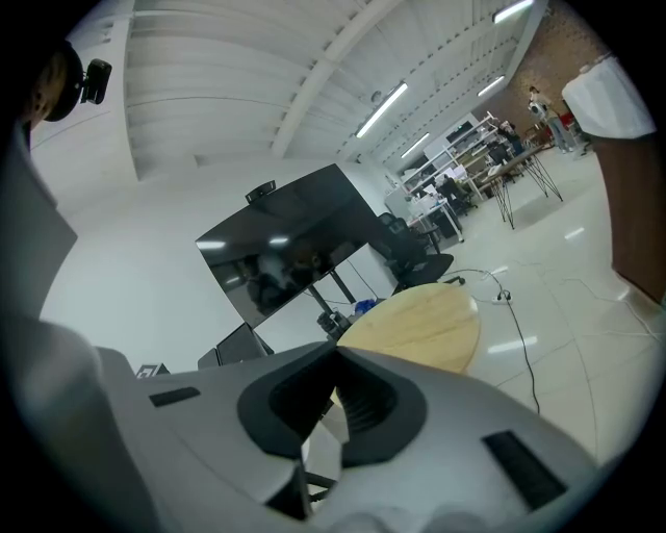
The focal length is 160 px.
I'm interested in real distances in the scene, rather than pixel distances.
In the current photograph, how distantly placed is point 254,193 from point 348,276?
1281 millimetres

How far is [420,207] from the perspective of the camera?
2.378 metres

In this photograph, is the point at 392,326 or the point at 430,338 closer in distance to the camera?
the point at 430,338

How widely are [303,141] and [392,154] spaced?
3220mm

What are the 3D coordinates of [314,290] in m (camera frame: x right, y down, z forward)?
(-0.145, 0.201, 1.117)

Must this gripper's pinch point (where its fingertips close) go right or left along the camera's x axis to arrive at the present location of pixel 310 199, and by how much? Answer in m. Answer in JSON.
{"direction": "left", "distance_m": 0.167}

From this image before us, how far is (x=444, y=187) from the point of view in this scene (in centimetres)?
296.6

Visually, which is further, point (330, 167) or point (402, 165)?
point (402, 165)

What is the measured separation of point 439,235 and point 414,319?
3.194m

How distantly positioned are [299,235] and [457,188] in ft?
12.727

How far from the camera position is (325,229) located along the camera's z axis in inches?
42.33

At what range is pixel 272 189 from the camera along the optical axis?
1.084 meters

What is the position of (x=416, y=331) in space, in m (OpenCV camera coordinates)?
(0.252, 0.211, 0.428)

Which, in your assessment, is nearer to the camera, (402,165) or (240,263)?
(240,263)

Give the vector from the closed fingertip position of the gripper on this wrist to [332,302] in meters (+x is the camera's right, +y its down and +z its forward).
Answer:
(-0.016, 0.336, 1.418)

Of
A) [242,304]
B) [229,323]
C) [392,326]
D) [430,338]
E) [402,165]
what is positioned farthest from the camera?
[402,165]

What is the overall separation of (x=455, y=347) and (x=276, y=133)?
2.690 metres

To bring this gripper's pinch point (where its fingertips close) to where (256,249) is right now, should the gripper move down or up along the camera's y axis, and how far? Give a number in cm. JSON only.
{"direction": "up", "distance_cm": 14.2}

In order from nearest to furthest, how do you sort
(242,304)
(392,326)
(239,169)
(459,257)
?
(392,326), (242,304), (239,169), (459,257)

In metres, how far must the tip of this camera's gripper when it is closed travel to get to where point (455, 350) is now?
0.360

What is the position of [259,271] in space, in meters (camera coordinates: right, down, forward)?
(-0.472, 0.050, 0.927)

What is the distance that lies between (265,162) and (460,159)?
490.5cm

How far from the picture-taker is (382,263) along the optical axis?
7.659 feet

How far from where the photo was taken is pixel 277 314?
1210 mm

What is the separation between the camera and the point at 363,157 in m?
3.741

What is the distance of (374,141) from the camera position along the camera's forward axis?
10.600 feet

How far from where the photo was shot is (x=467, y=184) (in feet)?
10.299
